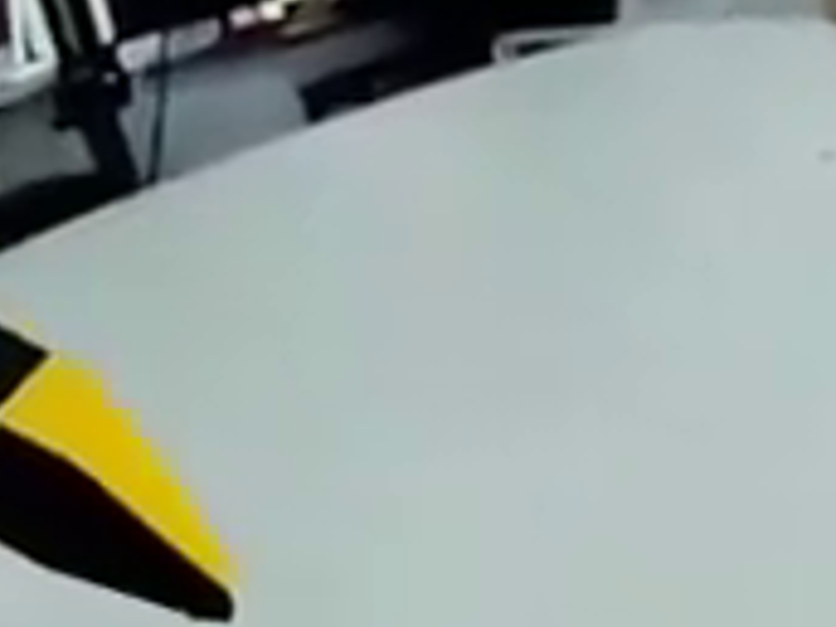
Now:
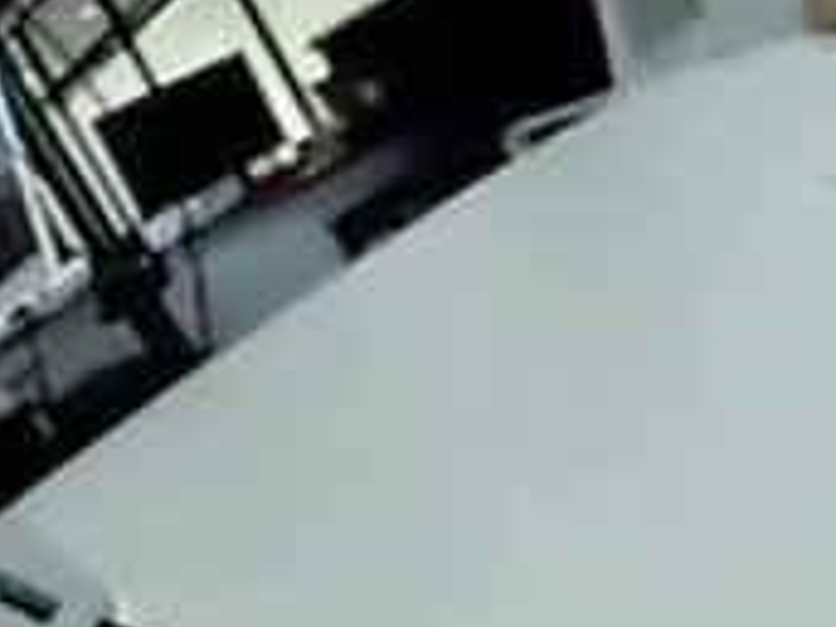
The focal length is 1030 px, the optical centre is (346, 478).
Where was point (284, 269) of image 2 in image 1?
[244, 119]
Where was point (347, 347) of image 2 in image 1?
[301, 197]
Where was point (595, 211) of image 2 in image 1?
[581, 129]
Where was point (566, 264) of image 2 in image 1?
[542, 171]
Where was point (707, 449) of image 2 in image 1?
[661, 377]
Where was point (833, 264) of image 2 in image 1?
[820, 235]
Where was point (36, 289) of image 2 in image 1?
out of view
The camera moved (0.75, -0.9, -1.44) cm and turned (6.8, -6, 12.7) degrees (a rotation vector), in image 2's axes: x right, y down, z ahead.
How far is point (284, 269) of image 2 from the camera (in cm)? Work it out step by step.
In image 1: (244, 119)
Lens distortion: too large to triangulate
Depth by eye ≈ 191.1 cm
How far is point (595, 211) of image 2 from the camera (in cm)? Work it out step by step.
In image 1: (581, 129)
Lens distortion: too large to triangulate
Depth by eye ≈ 56.6 cm
